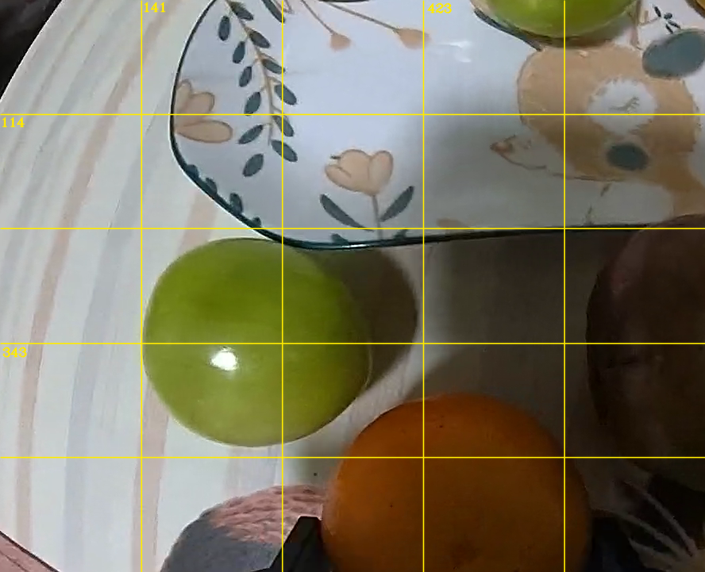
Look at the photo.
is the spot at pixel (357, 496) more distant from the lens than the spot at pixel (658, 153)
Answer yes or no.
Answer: No.
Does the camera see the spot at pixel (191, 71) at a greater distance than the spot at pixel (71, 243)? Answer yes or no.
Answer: No.
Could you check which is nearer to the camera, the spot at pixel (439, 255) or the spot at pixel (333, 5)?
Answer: The spot at pixel (439, 255).
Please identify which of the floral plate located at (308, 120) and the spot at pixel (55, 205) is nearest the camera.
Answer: The floral plate located at (308, 120).
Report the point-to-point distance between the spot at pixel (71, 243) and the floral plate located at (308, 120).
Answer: 11.9 centimetres.
